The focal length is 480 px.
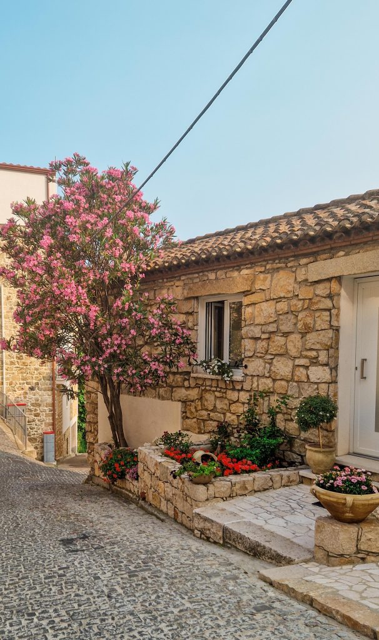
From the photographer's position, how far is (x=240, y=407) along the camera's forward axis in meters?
7.56

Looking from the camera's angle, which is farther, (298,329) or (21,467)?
(21,467)

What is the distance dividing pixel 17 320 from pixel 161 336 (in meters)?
2.46

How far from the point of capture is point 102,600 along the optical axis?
355 centimetres

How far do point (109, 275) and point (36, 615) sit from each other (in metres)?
5.62

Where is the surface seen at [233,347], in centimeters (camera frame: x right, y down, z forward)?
(73, 46, 804)

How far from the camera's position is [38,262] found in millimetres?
7895

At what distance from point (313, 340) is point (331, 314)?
0.44m

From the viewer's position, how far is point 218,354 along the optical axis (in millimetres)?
8398

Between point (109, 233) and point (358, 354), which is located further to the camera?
point (109, 233)

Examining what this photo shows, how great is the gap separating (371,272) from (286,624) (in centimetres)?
398

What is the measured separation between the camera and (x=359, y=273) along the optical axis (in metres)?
5.79

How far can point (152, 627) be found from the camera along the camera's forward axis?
317cm

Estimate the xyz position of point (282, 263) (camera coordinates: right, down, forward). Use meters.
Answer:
(1.32, -0.80, 6.86)

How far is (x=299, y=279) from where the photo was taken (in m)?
6.59

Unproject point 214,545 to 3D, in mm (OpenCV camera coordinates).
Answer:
(253, 2311, 4949)

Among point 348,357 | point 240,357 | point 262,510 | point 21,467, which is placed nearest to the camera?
point 262,510

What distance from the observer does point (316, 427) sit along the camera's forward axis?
6055 mm

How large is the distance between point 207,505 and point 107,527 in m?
1.23

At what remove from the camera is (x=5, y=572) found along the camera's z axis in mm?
4180

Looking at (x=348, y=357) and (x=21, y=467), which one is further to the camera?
(x=21, y=467)

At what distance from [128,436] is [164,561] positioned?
611 centimetres

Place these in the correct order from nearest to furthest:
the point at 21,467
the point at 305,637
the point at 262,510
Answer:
1. the point at 305,637
2. the point at 262,510
3. the point at 21,467
